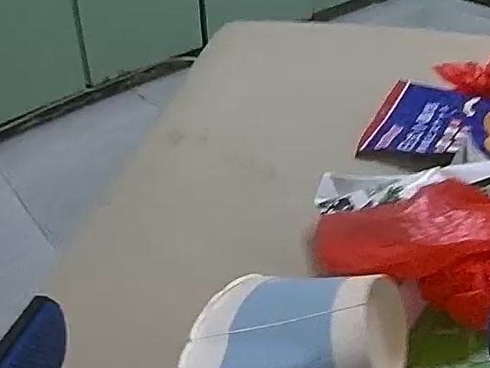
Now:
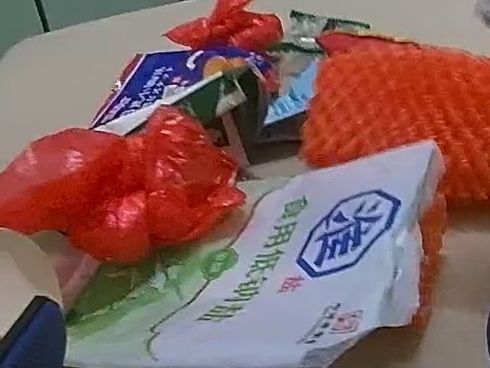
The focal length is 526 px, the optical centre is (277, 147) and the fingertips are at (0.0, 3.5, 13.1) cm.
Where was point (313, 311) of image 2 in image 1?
out of view
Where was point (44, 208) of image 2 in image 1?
[425, 262]
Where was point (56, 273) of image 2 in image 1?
[405, 326]
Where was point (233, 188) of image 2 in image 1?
out of view
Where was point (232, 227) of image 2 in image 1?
out of view
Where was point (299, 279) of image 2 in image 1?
out of view
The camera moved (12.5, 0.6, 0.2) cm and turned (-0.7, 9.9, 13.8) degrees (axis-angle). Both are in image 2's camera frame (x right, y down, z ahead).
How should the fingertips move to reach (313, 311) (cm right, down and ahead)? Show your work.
Match in image 1: out of view, so can't triangulate
Estimated depth: about 13.6 cm
Right of the camera: about 1.0 cm
Down from the camera: about 4.4 cm
From the fingertips = (right, down, depth) - fingertips = (1.0, 4.4, 13.6) - (0.0, 3.5, 13.1) = (1.0, 0.9, 0.5) cm
Between the fingers? maybe
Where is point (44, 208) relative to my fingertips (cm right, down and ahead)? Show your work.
Match in image 1: (425, 262)
Lens distortion: too large to triangulate
Estimated depth: about 19.4 cm
Right of the camera: about -9.3 cm
Down from the camera: about 2.4 cm
From the fingertips = (right, down, depth) - fingertips = (-9.3, 2.4, 19.4) - (0.0, 3.5, 13.1) = (-9.3, -1.1, 6.3) cm
Between the fingers? no
